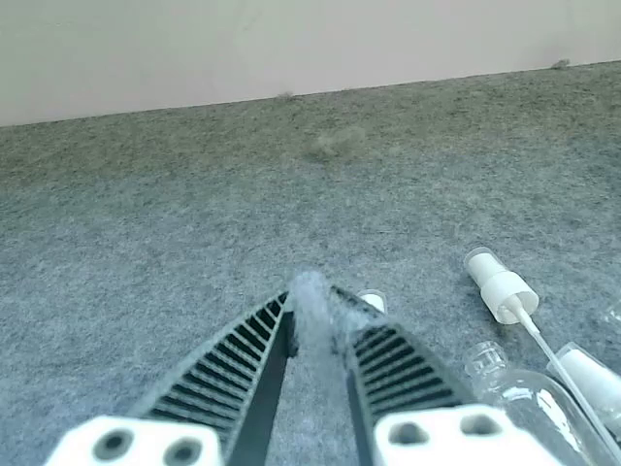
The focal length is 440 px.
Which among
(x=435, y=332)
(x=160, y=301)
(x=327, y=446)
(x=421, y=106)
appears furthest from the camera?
(x=421, y=106)

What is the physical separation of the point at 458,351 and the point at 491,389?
0.02 meters

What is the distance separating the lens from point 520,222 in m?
0.28

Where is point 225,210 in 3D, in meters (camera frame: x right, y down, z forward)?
(-0.061, -0.016, 0.317)

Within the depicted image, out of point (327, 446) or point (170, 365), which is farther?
point (170, 365)

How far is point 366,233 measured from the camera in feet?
0.93

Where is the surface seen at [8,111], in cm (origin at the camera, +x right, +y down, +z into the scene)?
(-30.6, -12.3, 44.4)

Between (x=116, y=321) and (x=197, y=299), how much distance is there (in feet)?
0.15

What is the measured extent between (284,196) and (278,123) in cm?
10.7

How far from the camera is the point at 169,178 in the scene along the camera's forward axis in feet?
1.16

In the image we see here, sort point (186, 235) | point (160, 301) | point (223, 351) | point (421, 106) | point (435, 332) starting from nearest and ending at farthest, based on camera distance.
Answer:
1. point (223, 351)
2. point (435, 332)
3. point (160, 301)
4. point (186, 235)
5. point (421, 106)

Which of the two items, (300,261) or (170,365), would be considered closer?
(170,365)

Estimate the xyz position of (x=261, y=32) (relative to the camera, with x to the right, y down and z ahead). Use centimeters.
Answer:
(-4.4, -18.0, 39.7)

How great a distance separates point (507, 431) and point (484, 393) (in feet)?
0.45

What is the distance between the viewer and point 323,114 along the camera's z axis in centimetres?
40.3

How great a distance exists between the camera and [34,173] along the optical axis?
0.38 metres

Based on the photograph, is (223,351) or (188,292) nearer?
(223,351)

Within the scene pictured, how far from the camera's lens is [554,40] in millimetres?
403

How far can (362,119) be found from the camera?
38.8 cm

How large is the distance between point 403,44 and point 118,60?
0.27 metres

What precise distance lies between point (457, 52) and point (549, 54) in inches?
3.44

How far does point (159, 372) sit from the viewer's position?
22.6 cm

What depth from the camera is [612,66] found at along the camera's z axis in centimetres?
40.7
